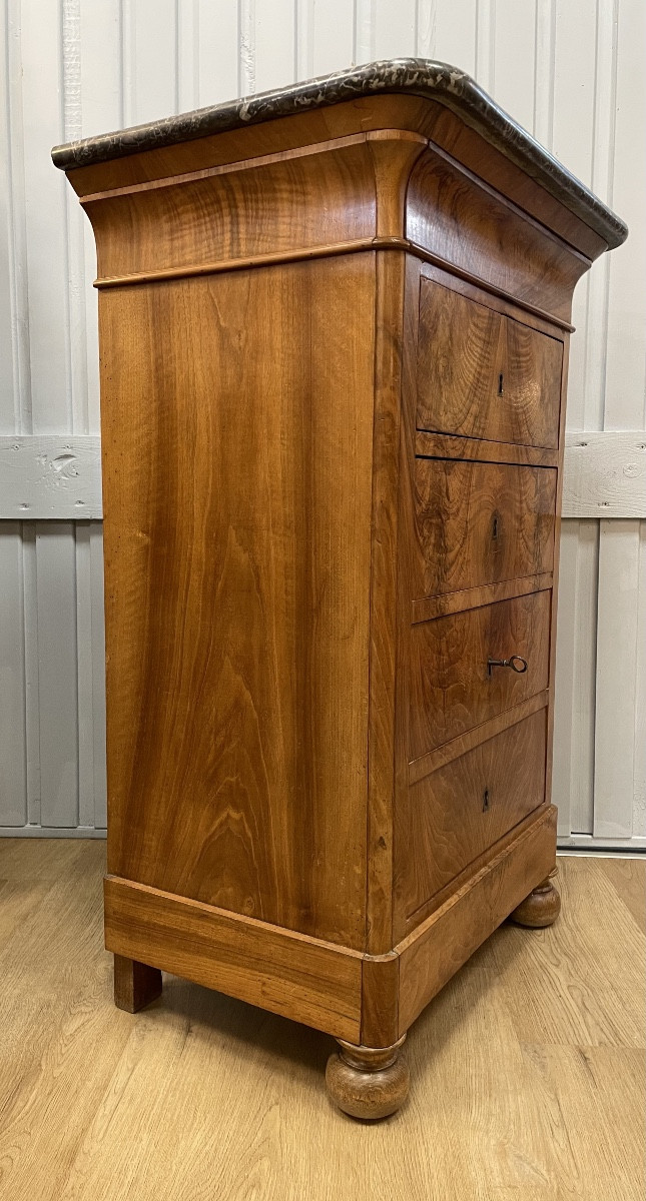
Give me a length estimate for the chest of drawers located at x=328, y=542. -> 1.002 m
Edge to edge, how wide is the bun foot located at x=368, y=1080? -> 0.080 m
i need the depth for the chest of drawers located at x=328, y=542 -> 1.176 m
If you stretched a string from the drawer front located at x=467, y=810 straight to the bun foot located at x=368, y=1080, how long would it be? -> 0.300 m
